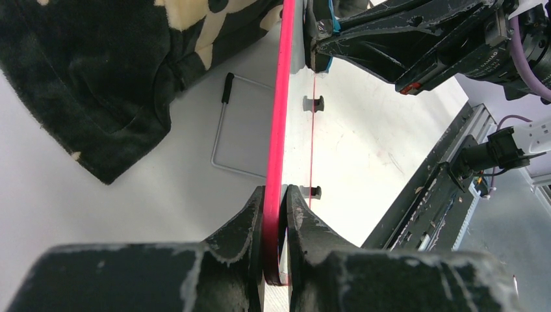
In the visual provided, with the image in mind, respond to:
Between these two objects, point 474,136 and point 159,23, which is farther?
point 474,136

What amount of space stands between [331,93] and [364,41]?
0.308 m

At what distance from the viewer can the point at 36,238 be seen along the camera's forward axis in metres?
0.259

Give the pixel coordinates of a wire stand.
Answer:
(227, 88)

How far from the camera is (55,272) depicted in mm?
33

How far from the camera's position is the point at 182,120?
369mm

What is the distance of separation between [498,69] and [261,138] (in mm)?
288

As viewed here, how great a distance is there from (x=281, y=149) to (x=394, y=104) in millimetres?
596

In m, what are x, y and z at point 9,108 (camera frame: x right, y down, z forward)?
(-0.273, -0.049, 0.281)

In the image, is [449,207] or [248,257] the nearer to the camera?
[248,257]

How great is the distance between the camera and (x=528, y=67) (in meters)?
0.204

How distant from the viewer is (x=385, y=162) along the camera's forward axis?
0.555 m

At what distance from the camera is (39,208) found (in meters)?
0.267

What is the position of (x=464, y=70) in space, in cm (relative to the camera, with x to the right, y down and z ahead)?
(14.3, -6.7, 21.6)

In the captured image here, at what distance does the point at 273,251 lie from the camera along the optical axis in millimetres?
102

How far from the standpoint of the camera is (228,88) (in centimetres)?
41.8

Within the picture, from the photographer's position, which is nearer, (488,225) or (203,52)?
(203,52)

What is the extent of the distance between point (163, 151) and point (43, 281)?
1.090ft
